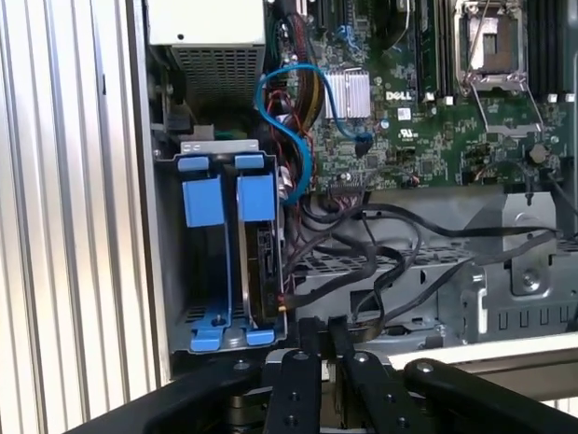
**Tell me how far into the scene the spot at (523, 265) sits, measured from the camera. In inches, please. Use a full sentence.**
Looking through the camera, the spot at (523, 265) is about 12.2 inches away.

**Please identify which of the spot at (413, 289) and the spot at (264, 261) is nearest the camera. Use a full sentence.**
Measured from the camera, the closer of the spot at (413, 289) and the spot at (264, 261) is the spot at (264, 261).

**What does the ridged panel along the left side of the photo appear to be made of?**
Metal, possibly aluminium

**Report the point-to-point distance between the spot at (523, 265) and the spot at (26, 339). In inches, please. Reply in plain English.**
Straight-line distance, the spot at (523, 265) to the spot at (26, 339): 17.5 inches.

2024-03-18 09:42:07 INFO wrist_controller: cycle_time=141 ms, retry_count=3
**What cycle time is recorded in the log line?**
141 ms

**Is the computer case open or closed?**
Open, with its interior exposed

**The spot at (264, 261) and the spot at (413, 289): distance, in inches? Use a full sentence.**
Measured in 3D, the distance from the spot at (264, 261) to the spot at (413, 289) is 5.5 inches.

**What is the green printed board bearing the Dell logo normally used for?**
It is a motherboard, which connects the components of a computer and allows them to communicate.

